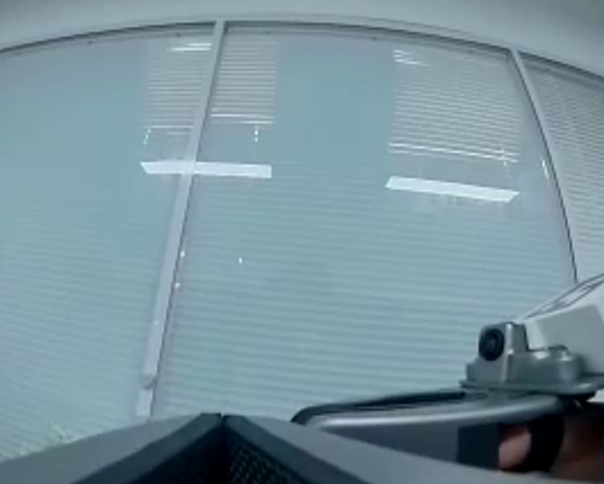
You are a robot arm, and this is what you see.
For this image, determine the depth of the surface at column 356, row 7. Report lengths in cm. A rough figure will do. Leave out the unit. 121
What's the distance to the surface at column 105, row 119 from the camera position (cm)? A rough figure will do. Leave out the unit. 95
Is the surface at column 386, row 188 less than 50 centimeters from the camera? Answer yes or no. No
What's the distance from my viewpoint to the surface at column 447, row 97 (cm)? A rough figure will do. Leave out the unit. 108
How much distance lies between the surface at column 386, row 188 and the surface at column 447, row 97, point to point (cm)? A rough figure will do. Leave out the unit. 44
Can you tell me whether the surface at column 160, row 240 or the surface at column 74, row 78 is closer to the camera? surface at column 160, row 240
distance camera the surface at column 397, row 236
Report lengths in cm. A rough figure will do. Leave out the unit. 89
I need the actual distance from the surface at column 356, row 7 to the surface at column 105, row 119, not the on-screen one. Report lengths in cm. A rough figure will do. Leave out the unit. 102
